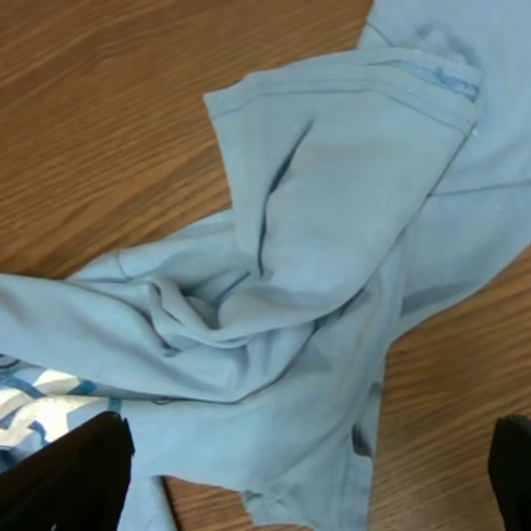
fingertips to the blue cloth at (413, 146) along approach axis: 8.2 in.
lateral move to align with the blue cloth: 2.3 in to the right.
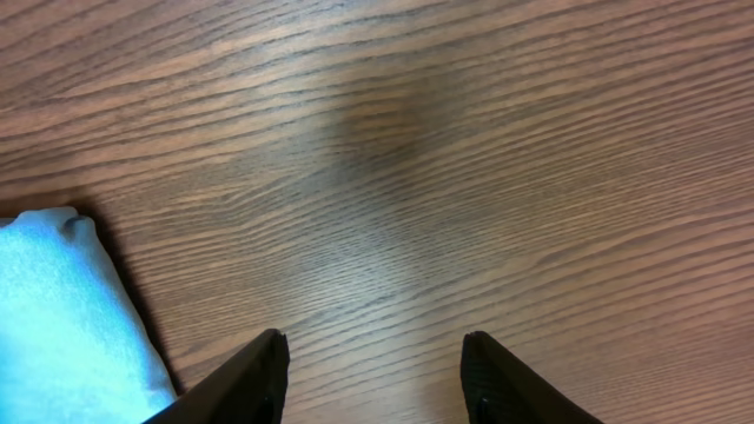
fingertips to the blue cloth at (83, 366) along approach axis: 3.6 in.
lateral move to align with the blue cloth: 6.7 in to the left.
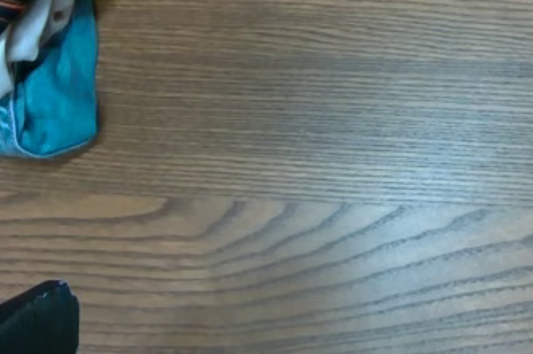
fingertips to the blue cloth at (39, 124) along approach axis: 7.3 in.
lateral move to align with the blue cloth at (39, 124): 6.2 in to the left.
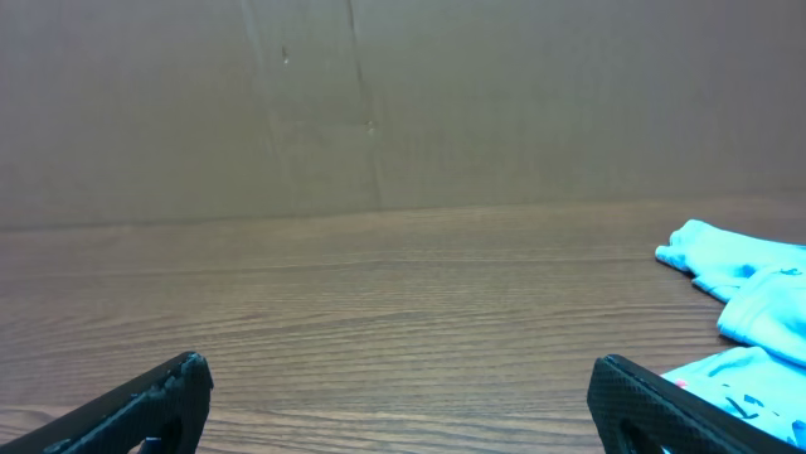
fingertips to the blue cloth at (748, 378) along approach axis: 5.8 in.
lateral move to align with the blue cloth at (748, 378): 9.7 in to the right.
